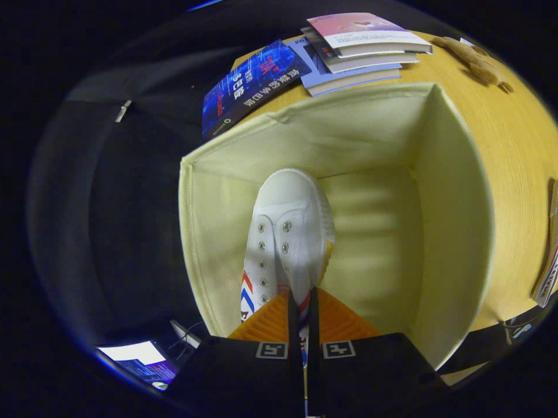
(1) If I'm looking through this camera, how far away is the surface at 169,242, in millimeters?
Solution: 660
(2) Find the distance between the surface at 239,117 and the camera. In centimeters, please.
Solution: 35.5
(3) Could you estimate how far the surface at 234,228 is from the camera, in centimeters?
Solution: 20.1
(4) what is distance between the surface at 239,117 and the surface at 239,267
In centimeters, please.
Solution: 33.7
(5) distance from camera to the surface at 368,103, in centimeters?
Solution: 8.6
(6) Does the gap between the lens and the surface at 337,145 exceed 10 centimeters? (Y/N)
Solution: Y
